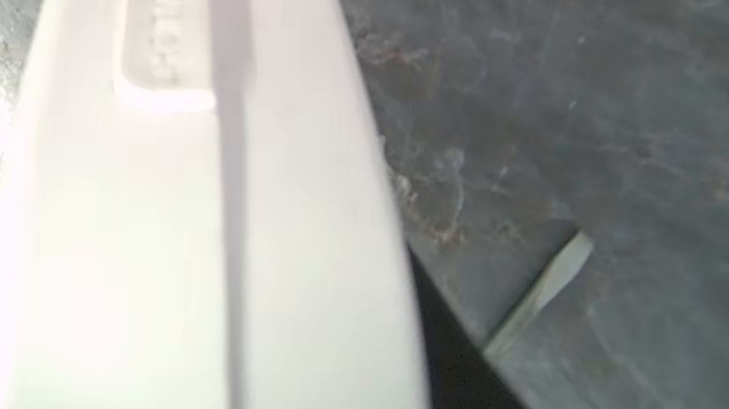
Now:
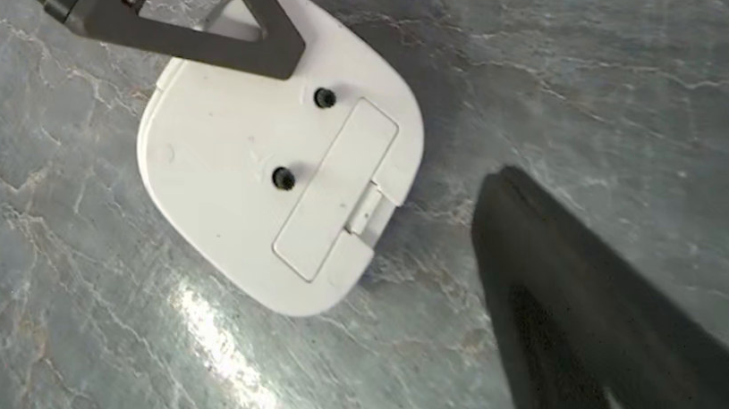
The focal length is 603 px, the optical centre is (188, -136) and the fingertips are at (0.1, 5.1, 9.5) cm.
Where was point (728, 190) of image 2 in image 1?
[615, 59]
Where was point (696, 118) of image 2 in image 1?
out of view
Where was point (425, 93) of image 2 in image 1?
out of view
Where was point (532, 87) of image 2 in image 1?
out of view
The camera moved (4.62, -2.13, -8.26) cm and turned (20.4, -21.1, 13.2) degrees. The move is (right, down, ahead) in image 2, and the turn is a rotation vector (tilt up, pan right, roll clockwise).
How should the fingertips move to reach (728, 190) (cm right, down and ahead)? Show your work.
Same point in image 1: (615, 59)
Lens distortion: small
With the camera's turn undone = (615, 59) rotated by (-20.4, 21.1, -13.2) degrees = (1418, 309)
Parallax in x = 1418 - 728 = 690 px
Pixels from centre = 1418 - 188 = 1230 px
Depth = (focal length · move right - pixels from centre · move ahead) / parallax = (603 · 4.62 - 1230 · (-8.26)) / 690 = (2785.86 - (-10159.8)) / 690 = 12945.66 / 690 = 18.8 cm
Right of the camera ≈ 16.9 cm
Down from the camera ≈ 9.6 cm
From the fingertips = (right, down, depth) - fingertips = (16.9, 9.6, 18.8) - (0.1, 5.1, 9.5) = (16.8, 4.5, 9.3) cm
Would closing now pinch that exact spot? no
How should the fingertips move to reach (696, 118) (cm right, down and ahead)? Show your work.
Same point in image 1: out of view, so can't triangulate
Depth by eye ≈ 20.2 cm
Right of the camera ≈ 17.1 cm
Down from the camera ≈ 8.0 cm
From the fingertips = (right, down, depth) - fingertips = (17.1, 8.0, 20.2) - (0.1, 5.1, 9.5) = (17.0, 2.9, 10.7) cm
Would closing now pinch that exact spot? no
